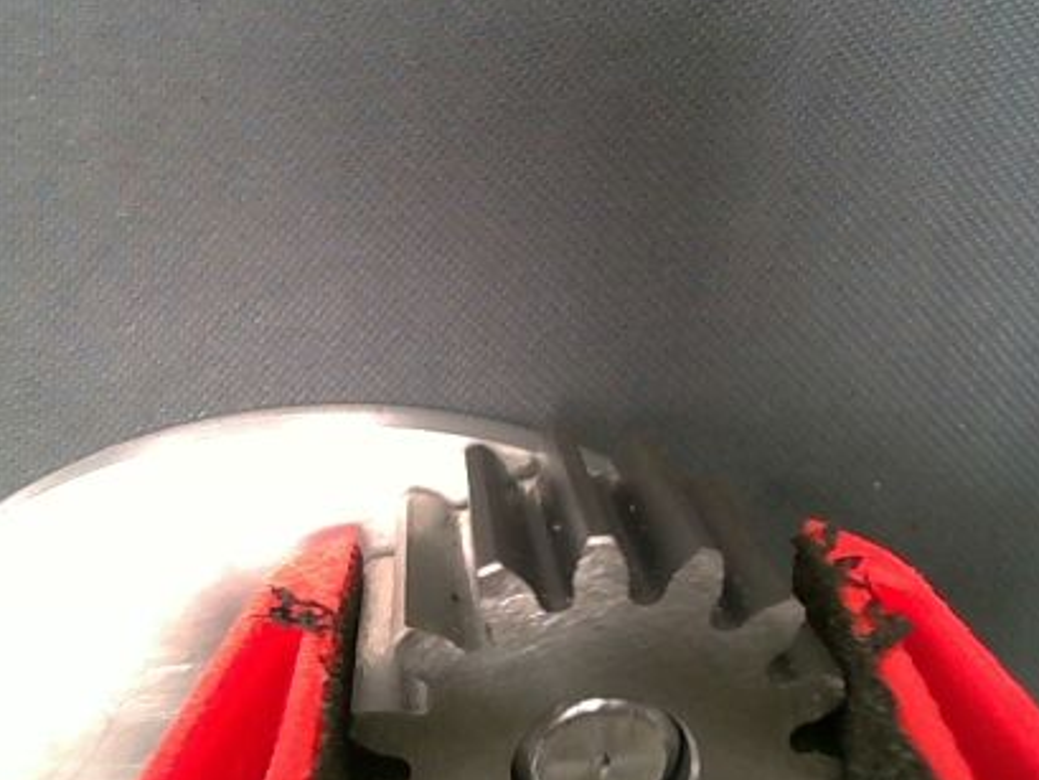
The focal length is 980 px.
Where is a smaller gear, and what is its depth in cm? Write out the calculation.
Location: (600, 732)
Edge pixels: (359, 689), (842, 689)
Apparent size = 842 - 359 = 483 px
Real size ≈ 3.9 cm
Distance from the camera = focal length · real size / apparent size = 980 · 3.9 / 483 = 7.9 cm
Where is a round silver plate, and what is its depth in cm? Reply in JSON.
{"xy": [57, 679], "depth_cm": 10.7}
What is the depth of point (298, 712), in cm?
7.0
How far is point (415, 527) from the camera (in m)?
0.093
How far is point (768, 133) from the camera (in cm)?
10.6
